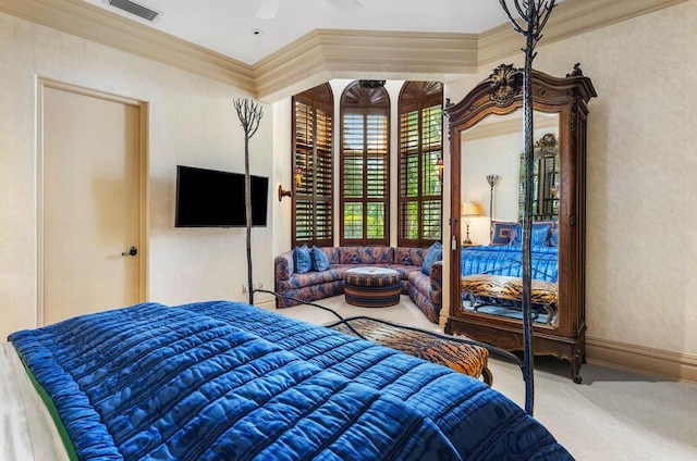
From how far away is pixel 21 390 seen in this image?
1.05m

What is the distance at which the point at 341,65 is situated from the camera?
139 inches

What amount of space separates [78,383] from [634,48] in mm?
3833

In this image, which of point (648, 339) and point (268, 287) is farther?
point (268, 287)

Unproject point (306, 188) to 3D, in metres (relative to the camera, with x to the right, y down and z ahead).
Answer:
(-0.68, -0.68, 5.77)

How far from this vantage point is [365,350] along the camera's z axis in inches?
44.1

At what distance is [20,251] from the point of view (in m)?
2.70

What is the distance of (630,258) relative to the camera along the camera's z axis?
2.70 meters

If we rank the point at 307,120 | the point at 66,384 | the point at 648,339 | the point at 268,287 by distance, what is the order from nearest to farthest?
the point at 66,384
the point at 648,339
the point at 268,287
the point at 307,120

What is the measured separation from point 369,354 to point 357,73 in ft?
10.5

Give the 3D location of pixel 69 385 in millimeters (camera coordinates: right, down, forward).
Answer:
(-779, 433, 988)

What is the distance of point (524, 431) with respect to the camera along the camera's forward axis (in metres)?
0.87

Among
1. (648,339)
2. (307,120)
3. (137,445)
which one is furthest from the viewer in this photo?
(307,120)

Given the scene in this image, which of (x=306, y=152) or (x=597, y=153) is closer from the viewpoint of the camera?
(x=597, y=153)

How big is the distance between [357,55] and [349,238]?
3378 mm

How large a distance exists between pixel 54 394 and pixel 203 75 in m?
3.66

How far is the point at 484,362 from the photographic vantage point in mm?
1923

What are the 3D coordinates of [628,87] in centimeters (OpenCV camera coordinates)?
(214, -109, 270)

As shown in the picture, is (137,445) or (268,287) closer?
(137,445)

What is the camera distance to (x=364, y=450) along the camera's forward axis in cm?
65

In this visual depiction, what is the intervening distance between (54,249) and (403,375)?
3245mm

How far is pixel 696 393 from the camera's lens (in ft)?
7.64

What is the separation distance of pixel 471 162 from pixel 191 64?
3.02m
